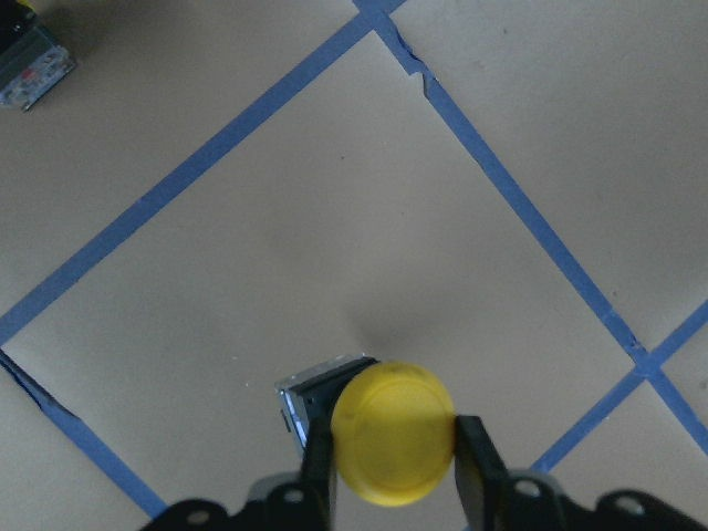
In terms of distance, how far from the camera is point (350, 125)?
0.850 feet

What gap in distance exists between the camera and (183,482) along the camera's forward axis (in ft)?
0.841

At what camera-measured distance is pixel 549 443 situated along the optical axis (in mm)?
280

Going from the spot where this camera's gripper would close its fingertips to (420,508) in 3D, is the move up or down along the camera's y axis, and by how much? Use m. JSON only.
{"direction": "down", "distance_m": 0.070}

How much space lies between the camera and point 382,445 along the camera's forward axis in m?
0.143

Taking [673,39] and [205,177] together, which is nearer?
[205,177]

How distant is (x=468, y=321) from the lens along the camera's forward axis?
0.271 m

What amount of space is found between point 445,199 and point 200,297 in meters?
0.133

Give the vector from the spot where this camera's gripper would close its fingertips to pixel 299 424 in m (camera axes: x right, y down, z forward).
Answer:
(-0.034, 0.002, 0.037)

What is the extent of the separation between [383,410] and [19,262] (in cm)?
19.8

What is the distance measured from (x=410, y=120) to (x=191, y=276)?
0.443 ft

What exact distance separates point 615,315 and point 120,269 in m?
0.260

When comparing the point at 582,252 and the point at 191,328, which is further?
the point at 582,252

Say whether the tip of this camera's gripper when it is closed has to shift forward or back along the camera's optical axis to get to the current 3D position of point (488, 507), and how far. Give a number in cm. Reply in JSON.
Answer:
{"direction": "back", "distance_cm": 3.9}

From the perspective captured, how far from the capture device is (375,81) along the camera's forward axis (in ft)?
0.851

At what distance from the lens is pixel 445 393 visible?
152 millimetres

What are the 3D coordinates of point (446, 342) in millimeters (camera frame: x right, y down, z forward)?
(48, 40, 270)

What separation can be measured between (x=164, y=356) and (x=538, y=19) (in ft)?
0.846

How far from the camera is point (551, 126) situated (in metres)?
0.272

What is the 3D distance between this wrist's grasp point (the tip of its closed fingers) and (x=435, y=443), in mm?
21

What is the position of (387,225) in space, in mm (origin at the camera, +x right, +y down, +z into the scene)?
(17, -22, 264)

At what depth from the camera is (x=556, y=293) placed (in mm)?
277

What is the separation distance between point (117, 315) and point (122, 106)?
10.0 centimetres

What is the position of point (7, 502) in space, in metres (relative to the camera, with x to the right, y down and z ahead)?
(-0.167, 0.113, 0.245)

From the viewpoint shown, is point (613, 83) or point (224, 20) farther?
point (613, 83)
